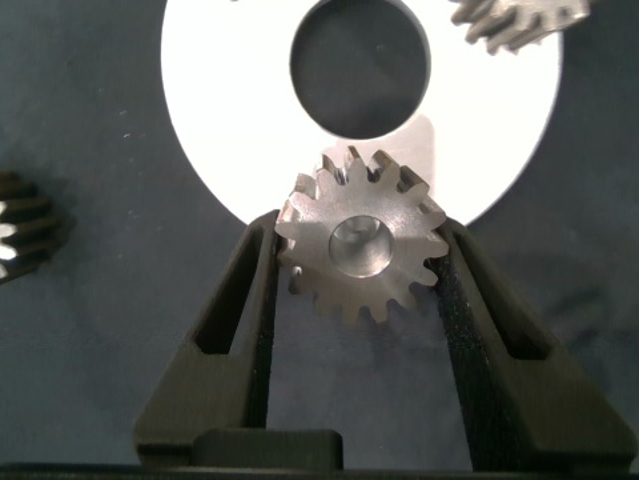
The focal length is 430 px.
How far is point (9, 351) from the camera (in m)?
0.179
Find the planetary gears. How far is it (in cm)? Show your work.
Location: (361, 251)
Edges: (314, 300), (411, 170)
Span in the image = sqrt((411 - 314)^2 + (300 - 170)^2) = 162 px
True span ≈ 4.0 cm
Depth = focal length * true span / span in the image = 430 * 4.0 / 162 = 10.6 cm
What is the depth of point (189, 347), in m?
0.077
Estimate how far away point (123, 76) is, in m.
0.157
